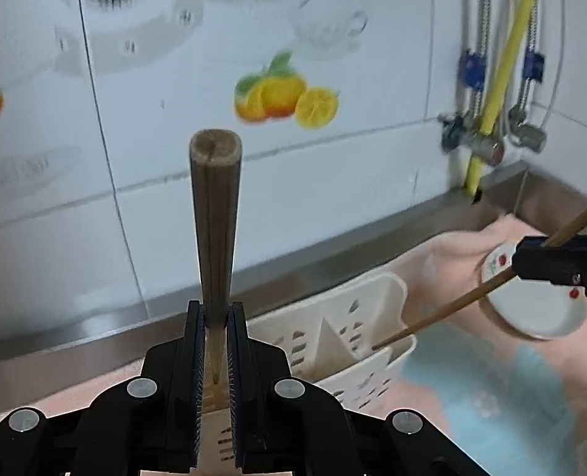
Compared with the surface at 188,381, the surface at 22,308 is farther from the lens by 17.5 cm.
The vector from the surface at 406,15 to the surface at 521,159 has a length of 42.1 cm.
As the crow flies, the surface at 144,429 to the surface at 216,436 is 19.4 cm.
